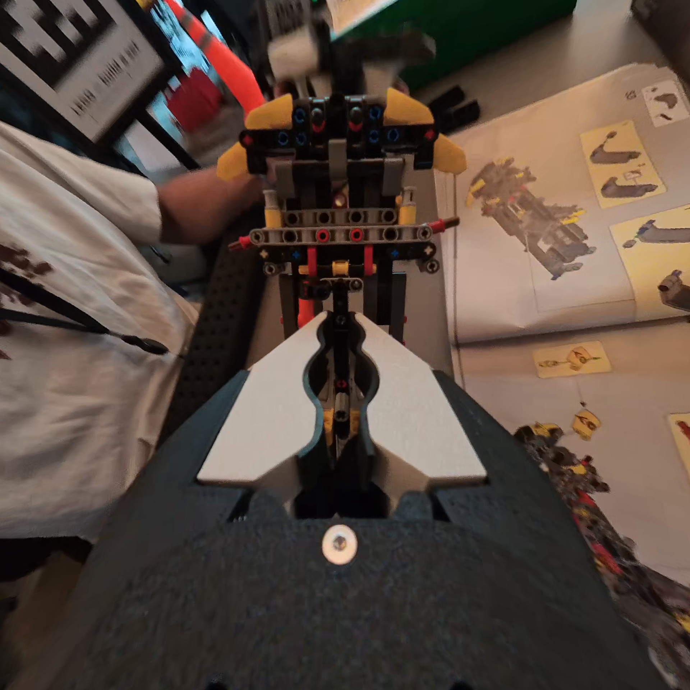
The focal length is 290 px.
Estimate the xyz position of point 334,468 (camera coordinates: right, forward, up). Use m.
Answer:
(-0.005, 0.144, -0.061)

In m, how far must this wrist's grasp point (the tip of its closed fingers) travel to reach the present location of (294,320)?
0.027

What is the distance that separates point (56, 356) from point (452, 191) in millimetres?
466

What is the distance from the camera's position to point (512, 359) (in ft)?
0.746

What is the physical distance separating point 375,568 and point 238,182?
458 millimetres

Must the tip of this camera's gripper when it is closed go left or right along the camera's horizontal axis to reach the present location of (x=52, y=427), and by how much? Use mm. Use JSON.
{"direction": "left", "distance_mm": 303}

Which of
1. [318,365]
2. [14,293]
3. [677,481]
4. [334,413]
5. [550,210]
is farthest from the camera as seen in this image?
[14,293]

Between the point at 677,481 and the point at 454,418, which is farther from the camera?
the point at 677,481

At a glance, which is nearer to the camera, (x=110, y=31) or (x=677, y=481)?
(x=677, y=481)

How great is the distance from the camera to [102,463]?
1.106 feet

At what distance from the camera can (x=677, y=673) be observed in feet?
0.473

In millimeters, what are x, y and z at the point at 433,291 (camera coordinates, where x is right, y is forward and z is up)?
(87, 284, 53)

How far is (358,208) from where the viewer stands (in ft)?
0.435

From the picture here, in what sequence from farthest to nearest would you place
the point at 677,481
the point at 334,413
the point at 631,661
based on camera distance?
the point at 677,481 > the point at 334,413 > the point at 631,661

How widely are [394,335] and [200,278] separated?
46.9cm

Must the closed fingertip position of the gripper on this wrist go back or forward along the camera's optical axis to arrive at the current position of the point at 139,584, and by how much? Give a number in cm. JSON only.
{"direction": "back", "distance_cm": 10.7}

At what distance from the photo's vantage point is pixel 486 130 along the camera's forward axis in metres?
0.327

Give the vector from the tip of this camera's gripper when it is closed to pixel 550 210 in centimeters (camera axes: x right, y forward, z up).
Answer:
(18.3, 10.4, 10.5)

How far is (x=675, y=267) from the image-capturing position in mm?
185

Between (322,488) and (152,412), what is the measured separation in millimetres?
335

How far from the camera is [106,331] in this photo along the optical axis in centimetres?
34.2

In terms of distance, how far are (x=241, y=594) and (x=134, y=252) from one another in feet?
1.561

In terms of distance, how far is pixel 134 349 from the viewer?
0.372 meters

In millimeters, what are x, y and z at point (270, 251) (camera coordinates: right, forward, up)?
(-36, 141, 46)

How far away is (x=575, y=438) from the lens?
194mm

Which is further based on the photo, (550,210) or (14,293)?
(14,293)

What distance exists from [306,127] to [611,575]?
28.7 centimetres
